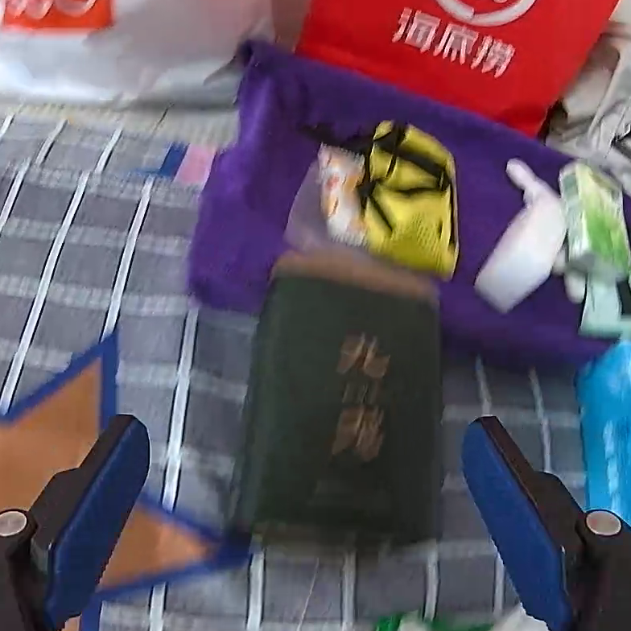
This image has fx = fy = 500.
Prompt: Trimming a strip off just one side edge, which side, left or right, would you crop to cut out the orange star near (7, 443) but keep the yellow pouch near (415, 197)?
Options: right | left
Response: left

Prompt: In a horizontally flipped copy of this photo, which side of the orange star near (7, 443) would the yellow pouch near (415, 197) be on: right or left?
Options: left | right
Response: left

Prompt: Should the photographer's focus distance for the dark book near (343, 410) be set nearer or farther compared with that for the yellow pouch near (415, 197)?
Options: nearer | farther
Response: nearer

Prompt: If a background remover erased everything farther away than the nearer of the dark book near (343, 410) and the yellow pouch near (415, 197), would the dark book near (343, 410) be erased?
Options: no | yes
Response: no

